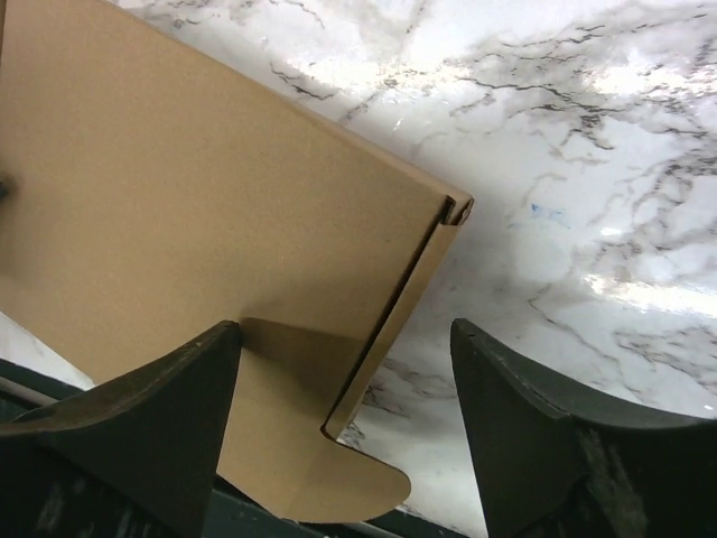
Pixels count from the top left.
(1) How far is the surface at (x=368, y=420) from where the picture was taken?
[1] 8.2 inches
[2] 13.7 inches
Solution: 1
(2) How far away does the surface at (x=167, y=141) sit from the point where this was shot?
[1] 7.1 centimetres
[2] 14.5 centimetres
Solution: 2
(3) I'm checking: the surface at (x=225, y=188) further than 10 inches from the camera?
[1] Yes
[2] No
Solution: 2
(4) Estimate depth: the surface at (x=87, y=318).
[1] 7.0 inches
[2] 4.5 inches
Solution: 1
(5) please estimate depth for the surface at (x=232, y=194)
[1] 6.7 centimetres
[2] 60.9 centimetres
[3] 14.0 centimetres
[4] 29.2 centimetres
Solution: 3
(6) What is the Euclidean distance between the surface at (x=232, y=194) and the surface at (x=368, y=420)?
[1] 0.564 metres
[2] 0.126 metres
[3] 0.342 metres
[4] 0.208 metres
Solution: 2
